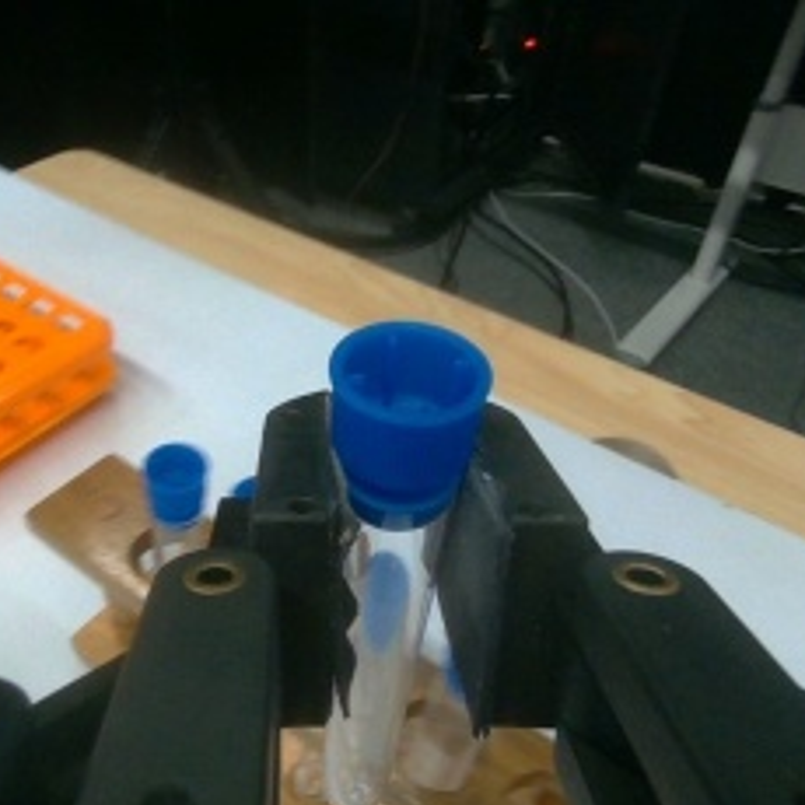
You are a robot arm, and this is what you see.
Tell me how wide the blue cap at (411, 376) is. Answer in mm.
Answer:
about 13 millimeters
